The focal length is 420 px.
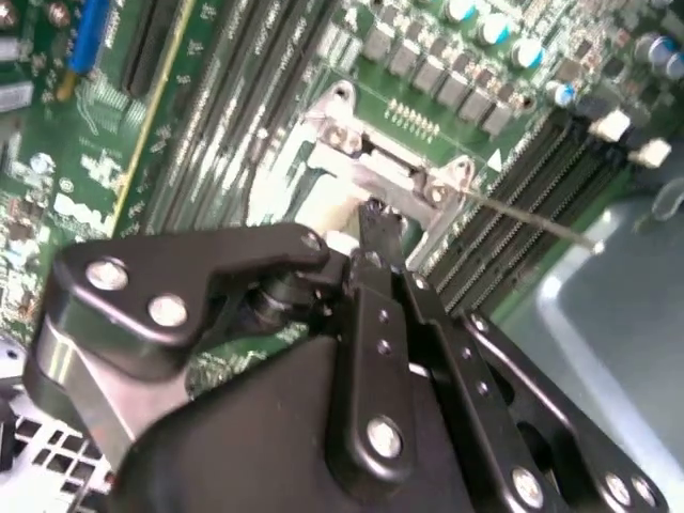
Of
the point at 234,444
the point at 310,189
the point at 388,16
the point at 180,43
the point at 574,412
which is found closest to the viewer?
the point at 234,444

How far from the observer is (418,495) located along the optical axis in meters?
0.065

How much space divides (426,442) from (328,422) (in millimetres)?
20

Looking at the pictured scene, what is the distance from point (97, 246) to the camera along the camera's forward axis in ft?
0.239

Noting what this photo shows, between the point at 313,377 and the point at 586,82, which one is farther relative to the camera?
the point at 586,82

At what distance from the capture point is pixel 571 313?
176mm

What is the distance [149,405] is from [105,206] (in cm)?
14.2

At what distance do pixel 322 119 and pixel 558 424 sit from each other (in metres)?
0.123

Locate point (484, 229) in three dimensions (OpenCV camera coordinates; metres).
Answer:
(0.062, -0.011, 0.181)

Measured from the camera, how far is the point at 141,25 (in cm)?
13.7

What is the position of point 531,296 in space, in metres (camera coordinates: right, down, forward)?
(0.089, 0.020, 0.196)

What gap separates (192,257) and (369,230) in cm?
7.3

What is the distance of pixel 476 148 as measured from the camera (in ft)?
0.541

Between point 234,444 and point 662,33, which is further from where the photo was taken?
point 662,33

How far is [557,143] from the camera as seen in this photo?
16.2cm

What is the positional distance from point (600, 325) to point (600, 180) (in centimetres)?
5.8

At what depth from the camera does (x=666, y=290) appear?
144 mm

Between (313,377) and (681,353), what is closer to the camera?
(313,377)

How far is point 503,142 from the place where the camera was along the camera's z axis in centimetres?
16.4

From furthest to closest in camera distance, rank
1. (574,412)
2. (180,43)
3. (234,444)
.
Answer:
(180,43)
(574,412)
(234,444)

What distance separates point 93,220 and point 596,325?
8.32 inches

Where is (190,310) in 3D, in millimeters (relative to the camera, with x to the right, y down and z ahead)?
(-25, 10, 72)

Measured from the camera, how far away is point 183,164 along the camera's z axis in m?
0.166
